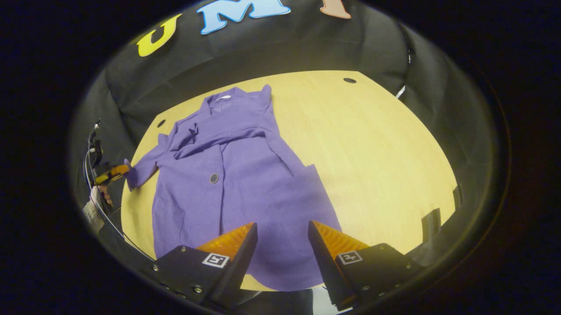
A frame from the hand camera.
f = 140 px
### Let me check the distance from the purple buttoned garment at [236, 170] to the surface at [184, 150]. Tell me briefly.
Somewhere around 175mm.

### what is distance of the wooden table at [372, 148] to the camera
Tell me briefly.
It's about 254mm away.

### What depth does the camera see the surface at [186, 81] at? Tell me briefly.
The camera is 441mm from the surface at [186, 81].

